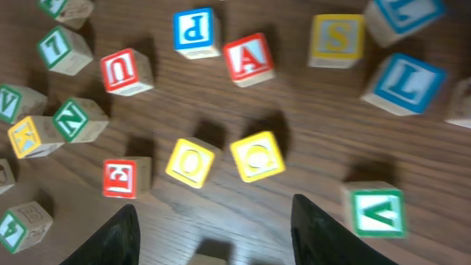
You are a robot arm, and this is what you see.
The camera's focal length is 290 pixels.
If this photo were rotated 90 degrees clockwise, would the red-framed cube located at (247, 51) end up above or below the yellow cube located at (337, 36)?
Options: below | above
above
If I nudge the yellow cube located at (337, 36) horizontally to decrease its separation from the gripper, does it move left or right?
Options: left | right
left
